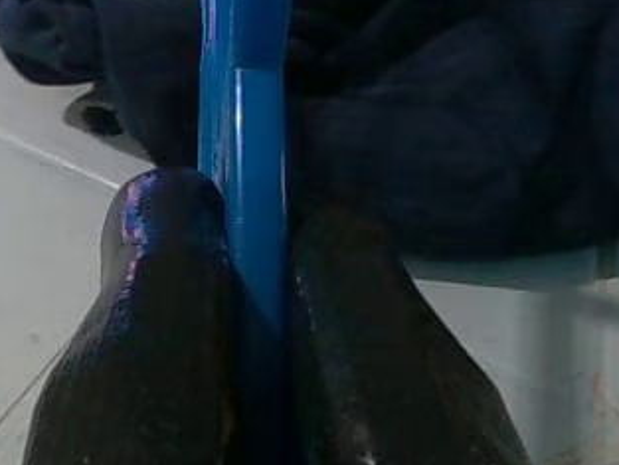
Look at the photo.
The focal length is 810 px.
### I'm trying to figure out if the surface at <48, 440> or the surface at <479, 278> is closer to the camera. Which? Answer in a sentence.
The surface at <48, 440> is closer to the camera.

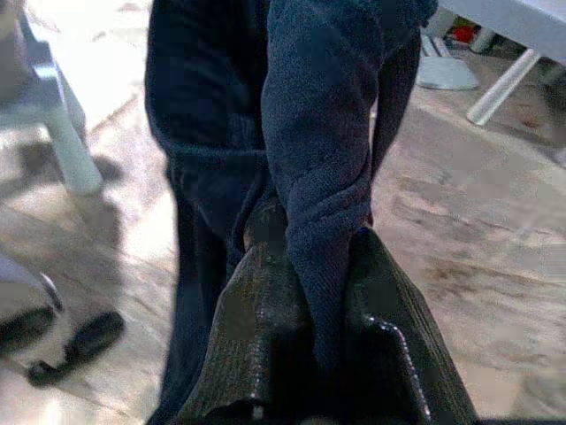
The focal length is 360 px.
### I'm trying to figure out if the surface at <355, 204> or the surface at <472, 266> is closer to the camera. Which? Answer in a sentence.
The surface at <355, 204> is closer to the camera.

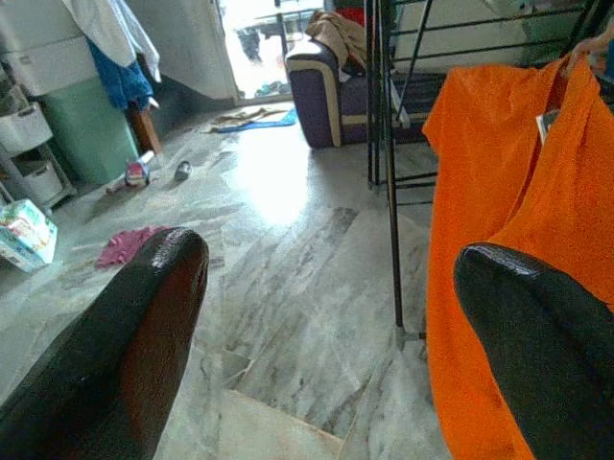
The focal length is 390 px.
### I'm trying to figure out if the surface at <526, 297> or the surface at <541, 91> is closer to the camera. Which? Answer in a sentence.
The surface at <526, 297> is closer to the camera.

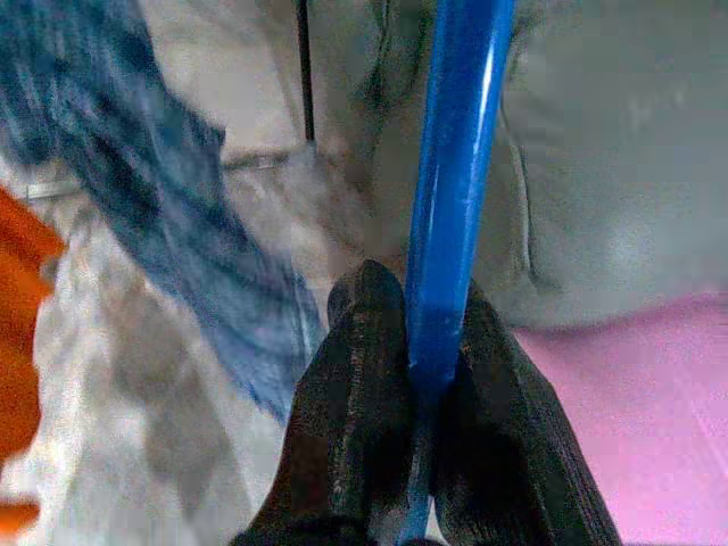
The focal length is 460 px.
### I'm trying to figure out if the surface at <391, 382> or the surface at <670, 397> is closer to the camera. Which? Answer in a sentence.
The surface at <391, 382> is closer to the camera.

